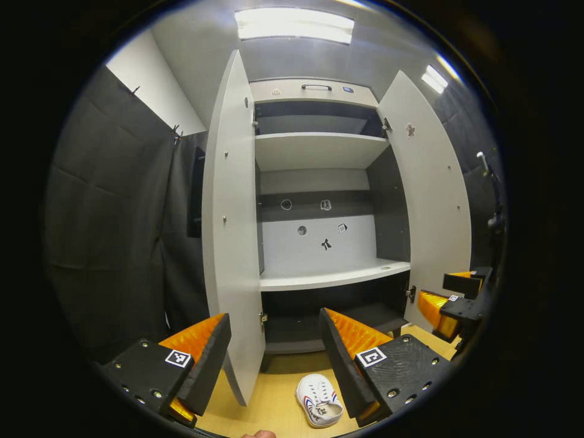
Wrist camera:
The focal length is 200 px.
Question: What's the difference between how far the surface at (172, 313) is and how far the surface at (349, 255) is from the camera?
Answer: 16.9 centimetres

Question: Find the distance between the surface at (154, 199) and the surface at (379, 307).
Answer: 136.4 centimetres

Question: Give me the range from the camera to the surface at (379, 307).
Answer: 58.9 centimetres

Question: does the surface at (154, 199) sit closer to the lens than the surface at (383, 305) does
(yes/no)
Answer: no

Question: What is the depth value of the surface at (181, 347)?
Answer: 8.1 centimetres

